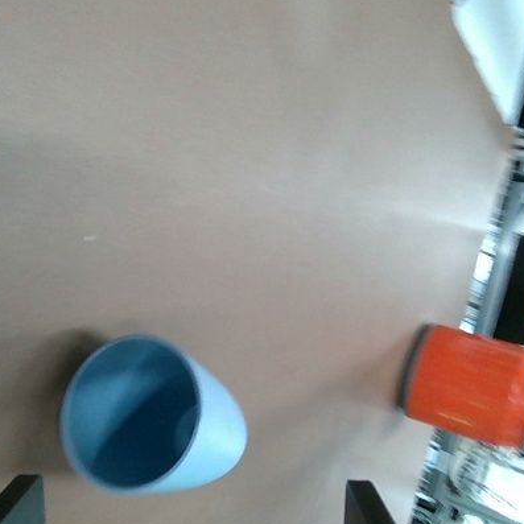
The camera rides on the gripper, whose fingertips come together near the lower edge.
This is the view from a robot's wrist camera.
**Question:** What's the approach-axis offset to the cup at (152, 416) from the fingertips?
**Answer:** about 144 mm

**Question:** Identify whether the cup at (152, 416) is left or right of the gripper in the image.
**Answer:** left

